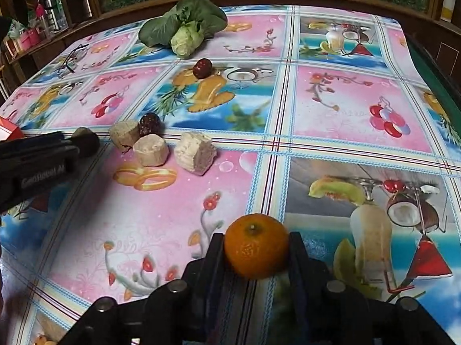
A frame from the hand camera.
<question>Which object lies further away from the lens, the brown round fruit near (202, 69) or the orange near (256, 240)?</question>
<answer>The brown round fruit</answer>
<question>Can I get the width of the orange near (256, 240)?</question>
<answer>About 27 millimeters</answer>
